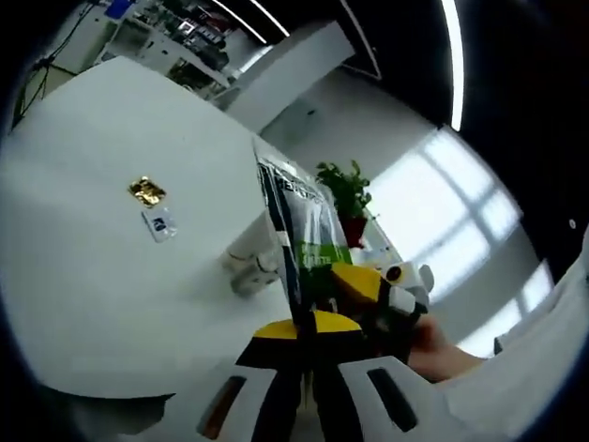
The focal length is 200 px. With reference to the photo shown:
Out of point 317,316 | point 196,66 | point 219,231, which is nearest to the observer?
point 317,316

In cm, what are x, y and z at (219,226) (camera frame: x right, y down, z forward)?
(-16.1, 1.2, 40.9)

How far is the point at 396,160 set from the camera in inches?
93.39

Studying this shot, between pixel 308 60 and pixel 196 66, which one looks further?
pixel 308 60

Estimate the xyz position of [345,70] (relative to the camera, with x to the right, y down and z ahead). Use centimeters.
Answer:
(100.7, -304.1, 308.3)

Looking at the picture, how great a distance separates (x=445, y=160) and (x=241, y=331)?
2.872 meters

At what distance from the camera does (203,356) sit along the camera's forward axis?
7.82 inches

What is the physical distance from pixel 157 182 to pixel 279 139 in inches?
135.71

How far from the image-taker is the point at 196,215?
0.370 metres

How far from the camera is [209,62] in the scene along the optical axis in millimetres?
2036

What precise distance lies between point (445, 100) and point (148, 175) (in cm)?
317.9

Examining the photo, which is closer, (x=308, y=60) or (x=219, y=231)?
(x=219, y=231)

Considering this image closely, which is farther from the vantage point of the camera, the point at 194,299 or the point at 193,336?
the point at 194,299

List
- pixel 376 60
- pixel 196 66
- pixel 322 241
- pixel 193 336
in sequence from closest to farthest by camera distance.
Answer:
pixel 322 241 < pixel 193 336 < pixel 196 66 < pixel 376 60

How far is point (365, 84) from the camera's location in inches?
110.40

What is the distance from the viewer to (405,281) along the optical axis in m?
0.212

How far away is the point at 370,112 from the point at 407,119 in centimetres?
62.7

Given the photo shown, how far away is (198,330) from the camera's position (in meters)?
0.222

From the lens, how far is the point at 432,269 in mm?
1900

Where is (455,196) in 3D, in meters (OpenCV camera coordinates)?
(2.010, -0.308, 1.876)

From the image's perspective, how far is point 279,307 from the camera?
1.262 feet

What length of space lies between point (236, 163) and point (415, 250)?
223.7cm

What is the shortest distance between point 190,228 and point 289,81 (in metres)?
2.987
